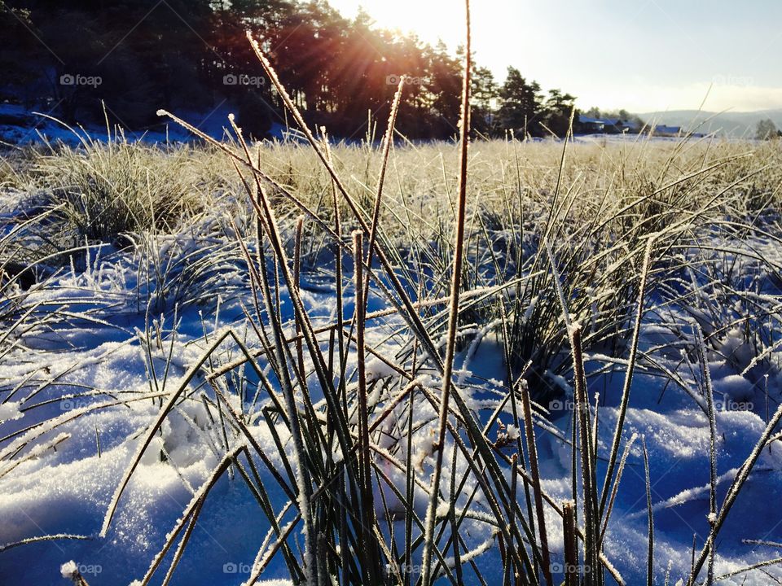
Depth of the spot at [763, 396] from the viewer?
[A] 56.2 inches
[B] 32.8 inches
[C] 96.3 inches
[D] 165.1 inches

[A] 56.2 inches

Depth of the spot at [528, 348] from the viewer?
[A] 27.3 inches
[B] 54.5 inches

[B] 54.5 inches

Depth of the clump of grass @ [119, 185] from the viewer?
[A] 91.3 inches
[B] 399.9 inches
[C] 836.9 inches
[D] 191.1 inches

[A] 91.3 inches

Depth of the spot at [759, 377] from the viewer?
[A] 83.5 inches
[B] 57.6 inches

[B] 57.6 inches

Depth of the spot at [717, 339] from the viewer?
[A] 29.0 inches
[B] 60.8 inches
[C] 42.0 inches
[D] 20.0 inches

[B] 60.8 inches

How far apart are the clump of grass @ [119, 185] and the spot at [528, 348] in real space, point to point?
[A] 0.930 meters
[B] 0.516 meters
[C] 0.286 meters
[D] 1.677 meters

[D] 1.677 meters

